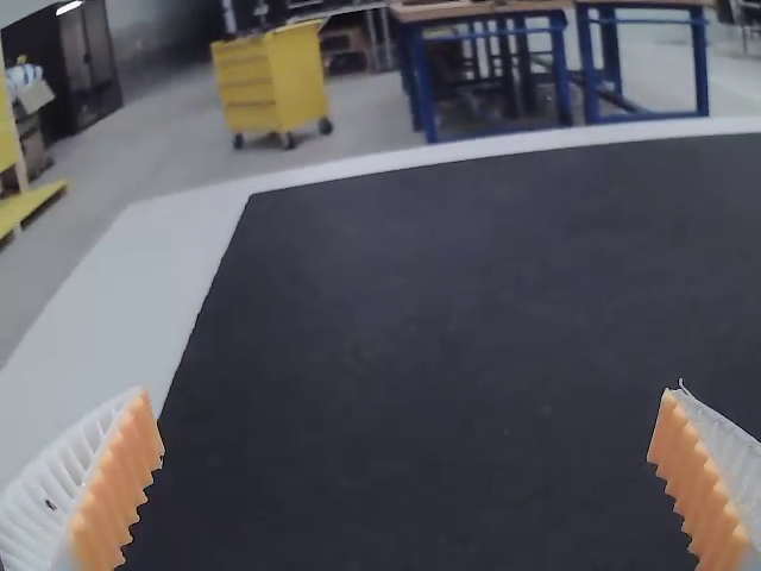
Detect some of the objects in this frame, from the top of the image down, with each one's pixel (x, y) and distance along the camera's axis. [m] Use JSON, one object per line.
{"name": "black cabinet", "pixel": [73, 43], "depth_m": 6.465}
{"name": "cardboard box", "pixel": [343, 50], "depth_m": 6.781}
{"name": "yellow tool cabinet", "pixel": [272, 81], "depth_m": 4.282}
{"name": "cardboard box", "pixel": [33, 98], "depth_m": 5.489}
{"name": "cardboard box", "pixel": [35, 154], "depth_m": 5.528}

